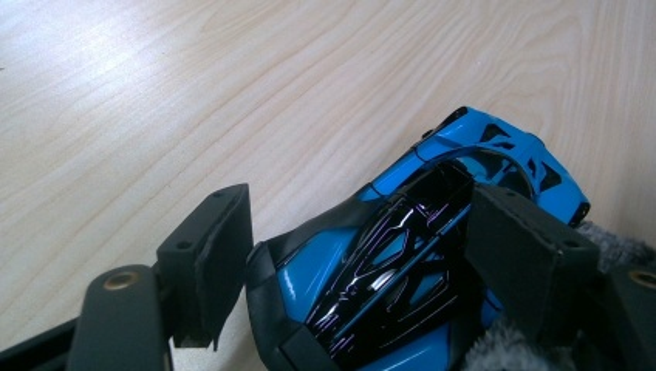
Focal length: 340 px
depth at the car near [403, 262] (inches):
4
dist the car near [403, 262] to point [198, 56] (inches):
6
point [254, 152]/point [463, 214] closer to camera:
point [463, 214]
camera-to-point [469, 252] distance (inches):
4
depth of point [426, 34] (inches):
9
point [198, 56] camera distance (inches):
7
distance from camera to point [382, 130] (inches):
7
point [406, 122] camera range (inches):
7
